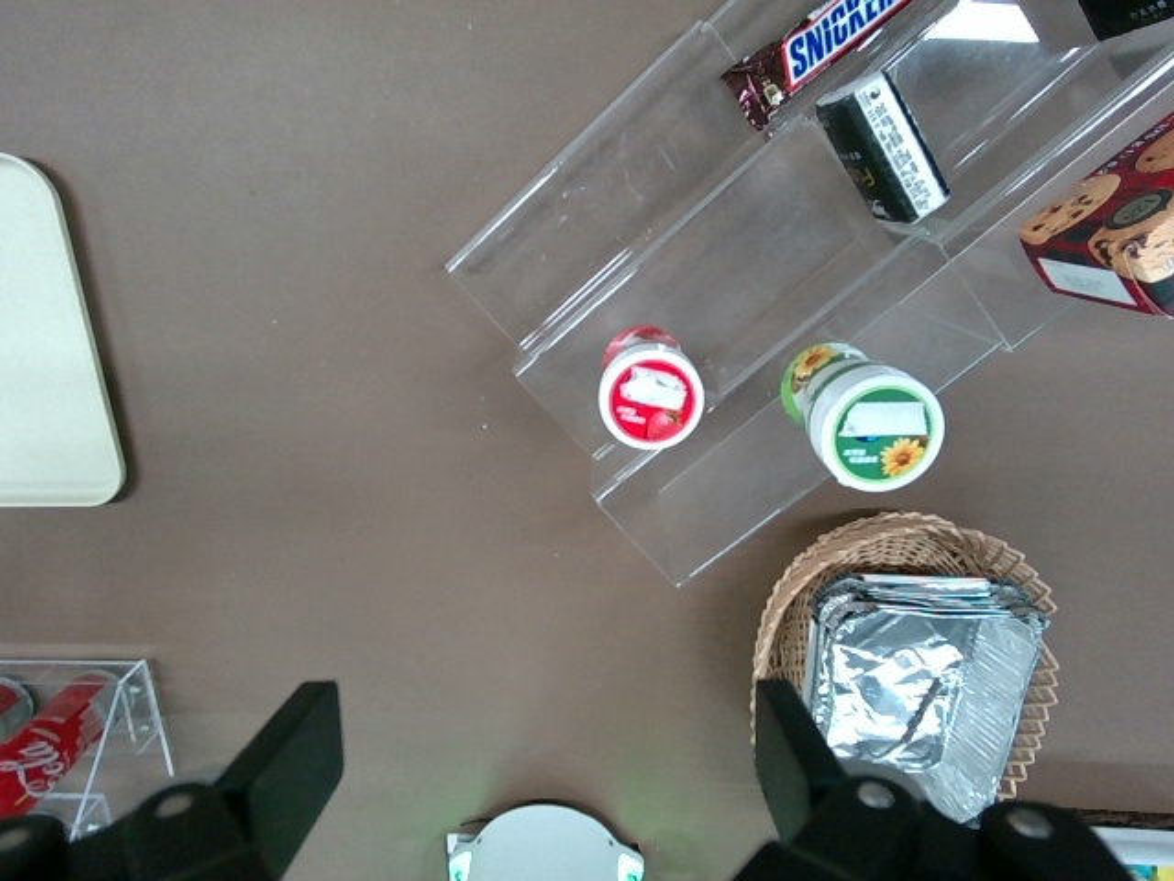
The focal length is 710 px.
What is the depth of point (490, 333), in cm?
53.1
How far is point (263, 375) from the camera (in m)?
0.54
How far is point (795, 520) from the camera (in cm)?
57.6
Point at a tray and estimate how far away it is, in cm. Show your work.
Location: (46, 349)
Edges: (64, 213), (64, 505)
Apparent span = 505 - 213 = 292 px
Physical span ≈ 23.4 cm
Depth = focal length × physical span / apparent span = 710 × 23.4 / 292 = 56.9 cm
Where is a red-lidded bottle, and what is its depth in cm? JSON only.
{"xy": [650, 395], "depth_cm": 36.7}
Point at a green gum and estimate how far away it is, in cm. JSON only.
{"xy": [877, 423], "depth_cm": 30.5}
